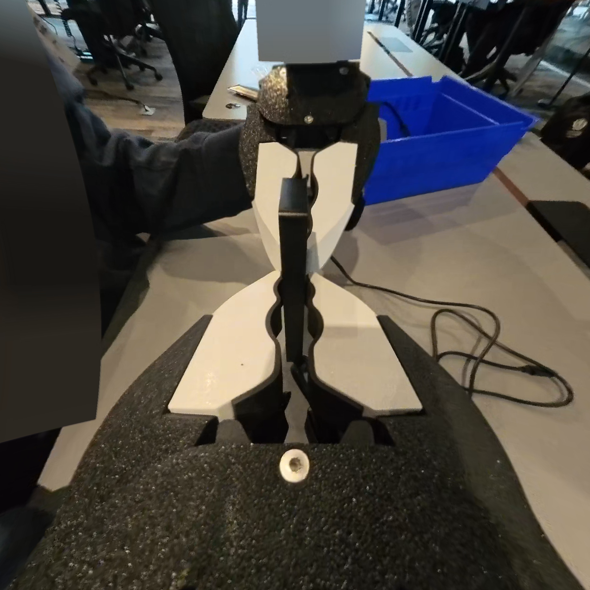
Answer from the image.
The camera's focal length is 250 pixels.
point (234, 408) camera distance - 0.063 m
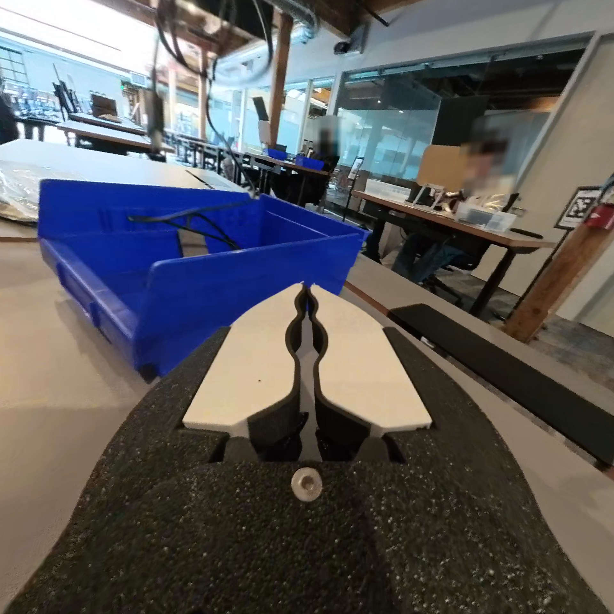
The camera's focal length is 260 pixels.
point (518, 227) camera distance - 3.028 m
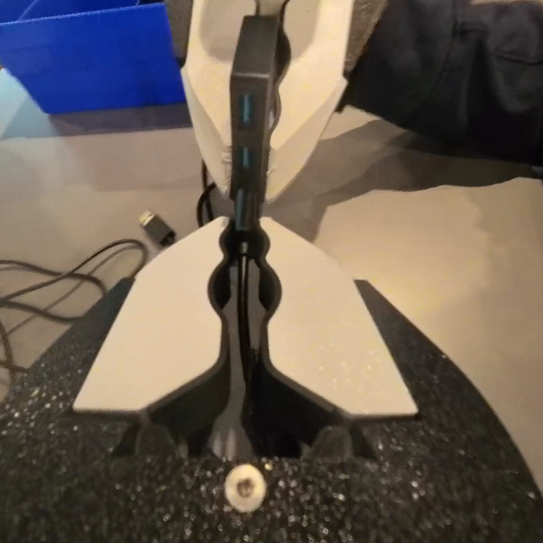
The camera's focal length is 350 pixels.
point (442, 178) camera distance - 0.291 m
